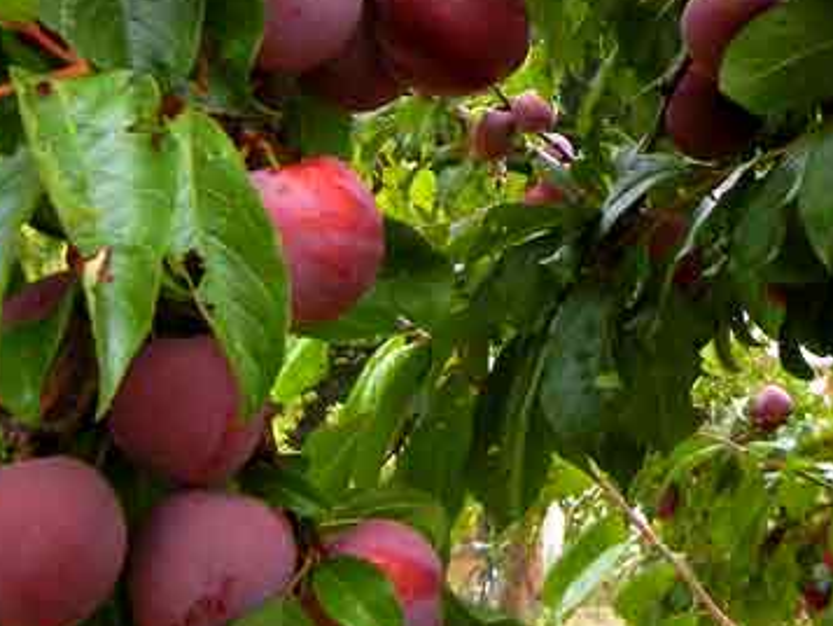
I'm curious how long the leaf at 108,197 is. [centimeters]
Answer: 7.3 centimeters
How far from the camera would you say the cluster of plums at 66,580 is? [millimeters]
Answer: 786 millimeters
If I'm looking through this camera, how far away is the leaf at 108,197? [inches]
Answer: 27.6 inches
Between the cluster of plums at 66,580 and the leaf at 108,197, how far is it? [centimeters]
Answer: 13.6 centimeters
